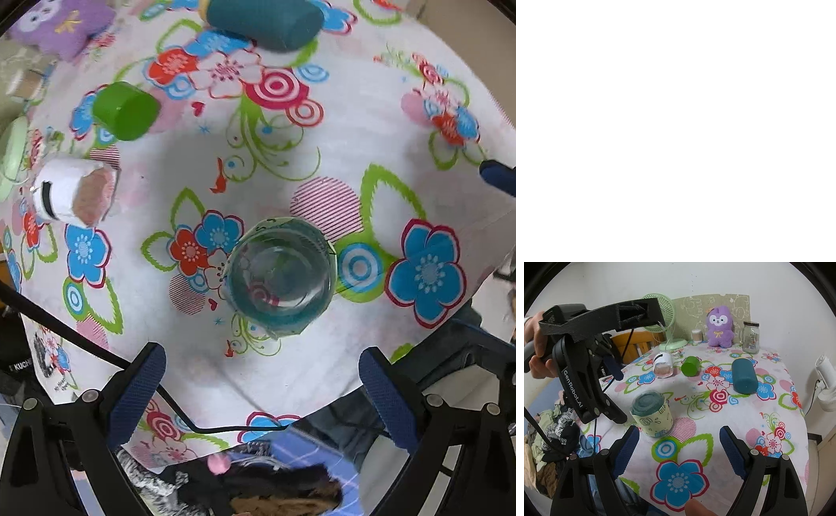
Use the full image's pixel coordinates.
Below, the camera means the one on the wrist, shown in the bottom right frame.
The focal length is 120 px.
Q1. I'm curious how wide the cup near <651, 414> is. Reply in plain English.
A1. The true width of the cup near <651, 414> is 6 centimetres.

